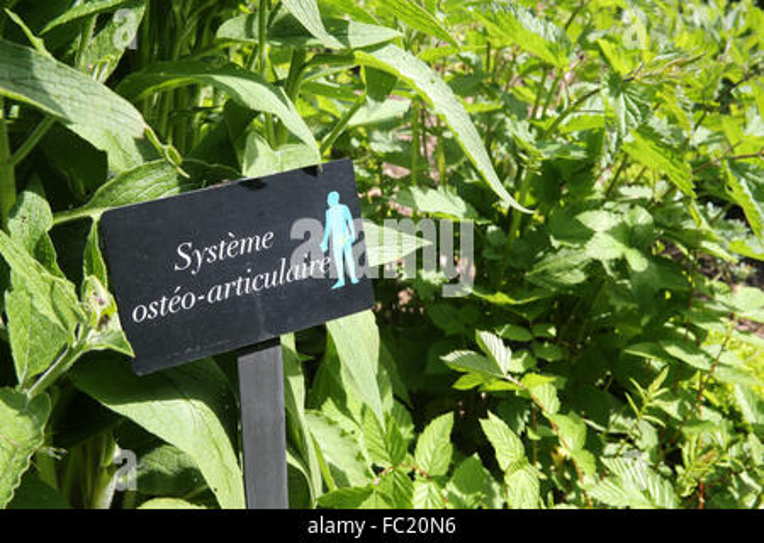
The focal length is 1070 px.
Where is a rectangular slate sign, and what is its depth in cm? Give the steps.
Pixel: (236, 262)
Opposite edges: (117, 296), (362, 231)
Apparent span = √((362 - 117)² + (296 - 231)²) = 253 px
Real span ≈ 20.4 cm
Depth = focal length · real span / apparent span = 1070 · 20.4 / 253 = 86.3 cm
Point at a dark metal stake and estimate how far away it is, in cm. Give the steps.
Pixel: (264, 426)
Opposite edges: (260, 343), (267, 508)
Apparent span = √((267 - 260)² + (508 - 343)²) = 165 px
Real span ≈ 13.6 cm
Depth = focal length · real span / apparent span = 1070 · 13.6 / 165 = 88.2 cm
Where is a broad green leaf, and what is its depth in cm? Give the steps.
Pixel: (224, 82)
Opposite edges: (129, 75), (314, 138)
Apparent span = √((314 - 129)² + (138 - 75)²) = 195 px
Real span ≈ 15.1 cm
Depth = focal length · real span / apparent span = 1070 · 15.1 / 195 = 82.9 cm
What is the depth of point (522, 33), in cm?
116.7
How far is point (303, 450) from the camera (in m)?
0.962
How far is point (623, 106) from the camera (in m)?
1.136
